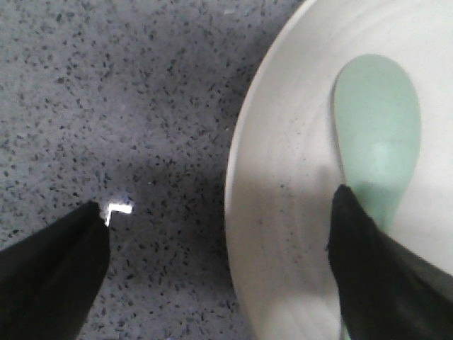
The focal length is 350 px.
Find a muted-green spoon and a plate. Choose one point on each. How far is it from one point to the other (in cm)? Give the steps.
Muted-green spoon: pixel (376, 109), depth ≈ 13.8 cm
Plate: pixel (284, 173), depth ≈ 15.2 cm
Difference in the image plane ≈ 4.3 cm
Depth difference = 15.2 - 13.8 = 1.4 cm
Total distance = √(difference in the image plane² + depth difference²) = √(4.3² + 1.4²) = 4.5 cm
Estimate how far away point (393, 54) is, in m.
0.148
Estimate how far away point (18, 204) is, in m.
0.153
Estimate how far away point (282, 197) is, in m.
0.152
